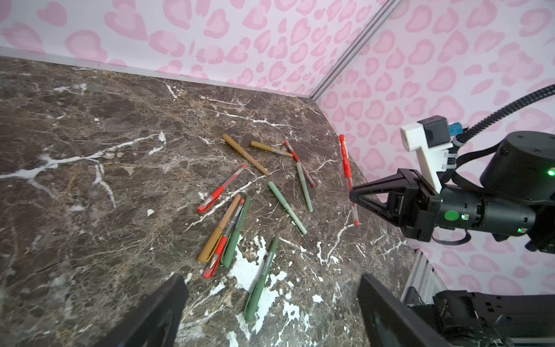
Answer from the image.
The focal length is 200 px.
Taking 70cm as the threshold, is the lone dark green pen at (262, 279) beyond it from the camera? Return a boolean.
false
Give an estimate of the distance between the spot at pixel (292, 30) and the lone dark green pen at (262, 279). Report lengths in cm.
Somewhere around 61.6cm.
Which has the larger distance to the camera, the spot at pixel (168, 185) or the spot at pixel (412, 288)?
I think the spot at pixel (412, 288).
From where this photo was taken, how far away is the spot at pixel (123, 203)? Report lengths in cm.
Maybe 27.7cm.
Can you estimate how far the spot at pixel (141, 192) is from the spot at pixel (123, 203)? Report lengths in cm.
Best guess: 2.7cm.
